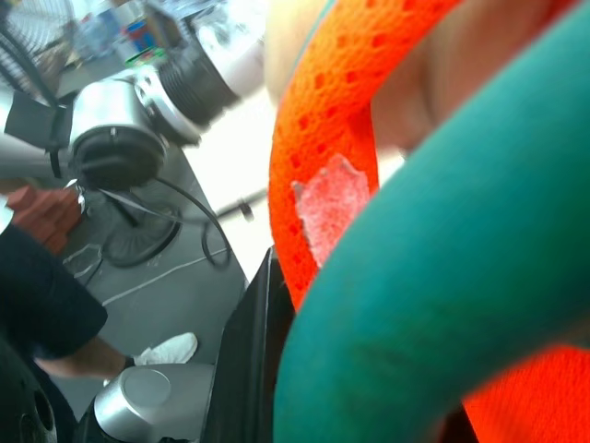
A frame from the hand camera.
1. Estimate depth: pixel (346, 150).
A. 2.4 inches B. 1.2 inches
A
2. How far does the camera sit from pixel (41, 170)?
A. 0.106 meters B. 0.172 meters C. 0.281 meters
C
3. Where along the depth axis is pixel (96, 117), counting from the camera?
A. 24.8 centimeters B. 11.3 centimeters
A
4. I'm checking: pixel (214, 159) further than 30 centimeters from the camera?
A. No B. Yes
B
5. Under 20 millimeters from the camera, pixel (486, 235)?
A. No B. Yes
A
